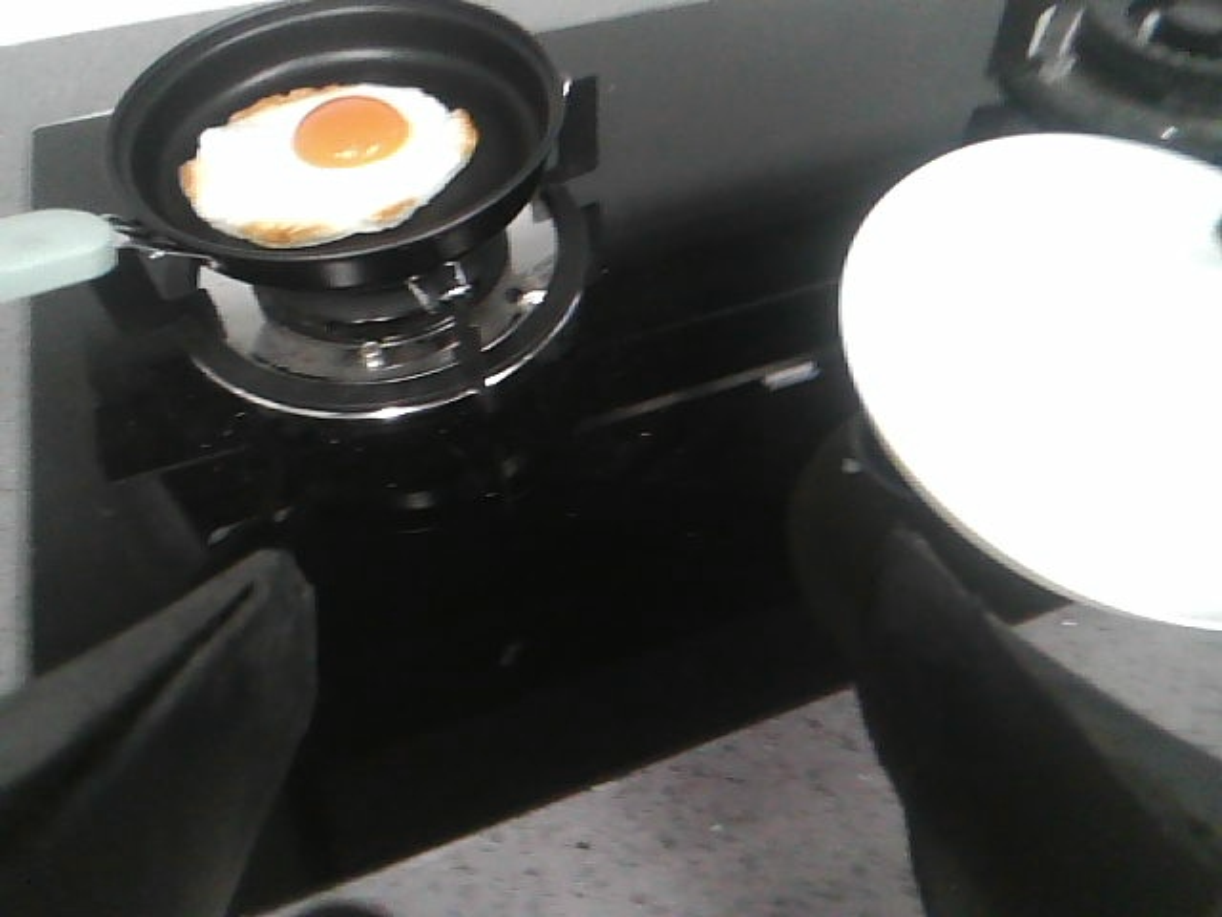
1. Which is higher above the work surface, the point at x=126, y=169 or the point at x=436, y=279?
point at x=126, y=169
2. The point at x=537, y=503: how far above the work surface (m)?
0.000
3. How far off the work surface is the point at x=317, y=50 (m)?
0.071
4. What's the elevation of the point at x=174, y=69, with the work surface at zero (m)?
0.084
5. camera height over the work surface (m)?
0.284
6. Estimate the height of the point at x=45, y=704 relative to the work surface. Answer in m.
0.217
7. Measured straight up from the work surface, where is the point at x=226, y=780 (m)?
0.198
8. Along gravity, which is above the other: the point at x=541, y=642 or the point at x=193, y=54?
point at x=193, y=54
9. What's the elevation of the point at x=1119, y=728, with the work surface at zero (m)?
0.212
